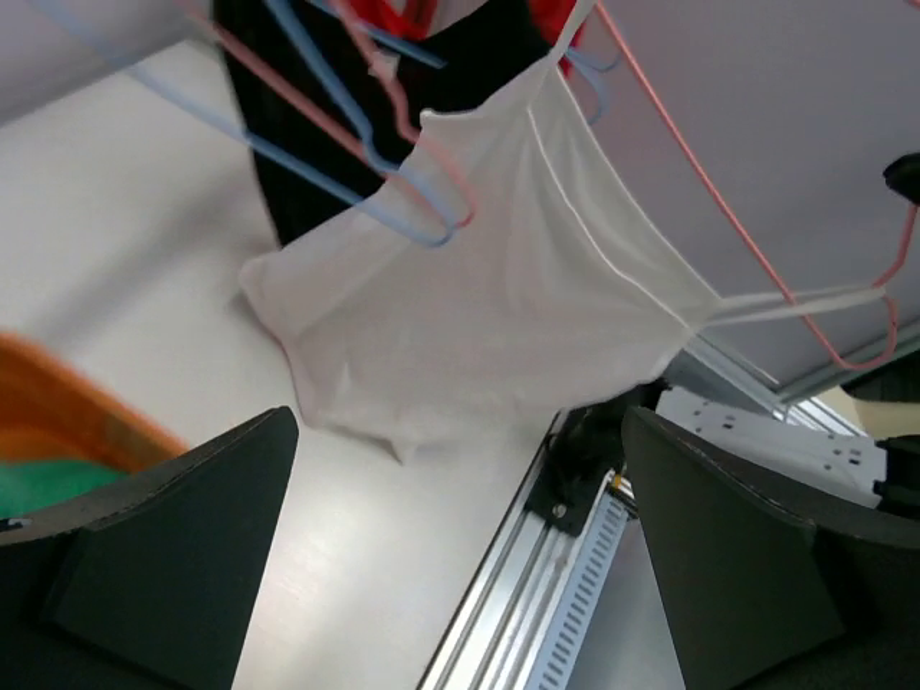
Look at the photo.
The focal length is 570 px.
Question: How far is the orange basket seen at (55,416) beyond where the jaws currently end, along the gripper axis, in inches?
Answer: Something like 6.1 in.

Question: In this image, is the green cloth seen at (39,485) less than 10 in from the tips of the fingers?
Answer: no

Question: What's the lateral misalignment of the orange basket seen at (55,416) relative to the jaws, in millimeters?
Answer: Looks like 318 mm left.

